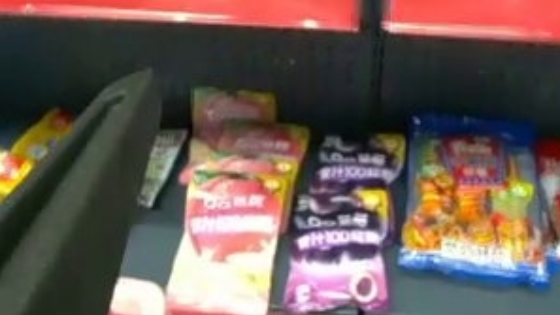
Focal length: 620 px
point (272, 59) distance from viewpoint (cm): 77.3
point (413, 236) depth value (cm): 66.2
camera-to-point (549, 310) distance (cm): 62.1
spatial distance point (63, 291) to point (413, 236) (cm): 60.5
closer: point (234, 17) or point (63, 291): point (63, 291)
